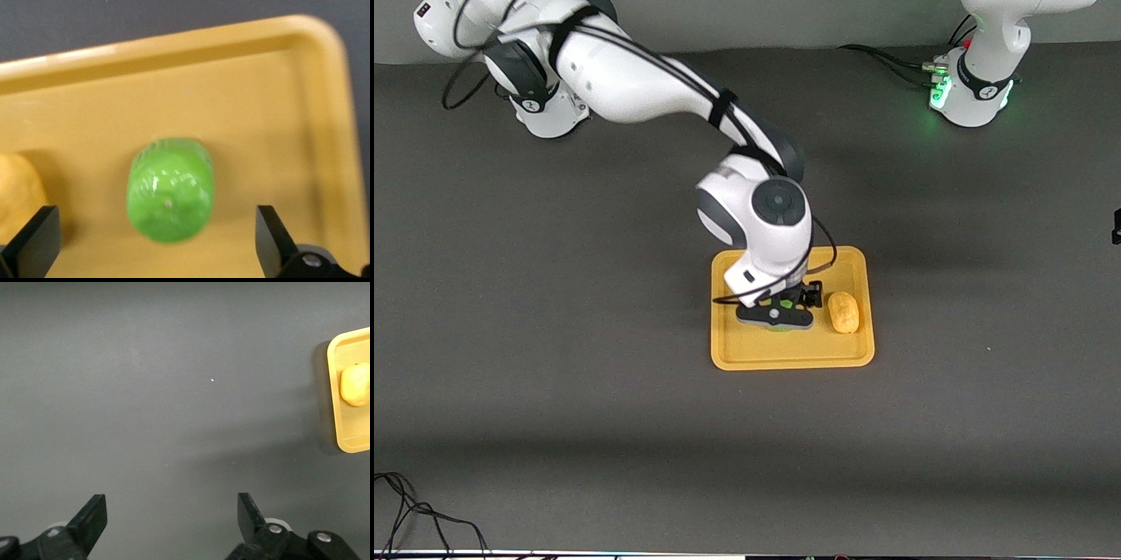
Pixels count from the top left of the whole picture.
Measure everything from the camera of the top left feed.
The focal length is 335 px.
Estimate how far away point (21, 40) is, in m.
0.296
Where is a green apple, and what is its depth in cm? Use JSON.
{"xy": [171, 189], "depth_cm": 21.1}
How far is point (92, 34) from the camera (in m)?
0.294
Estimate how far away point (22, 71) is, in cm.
27.8
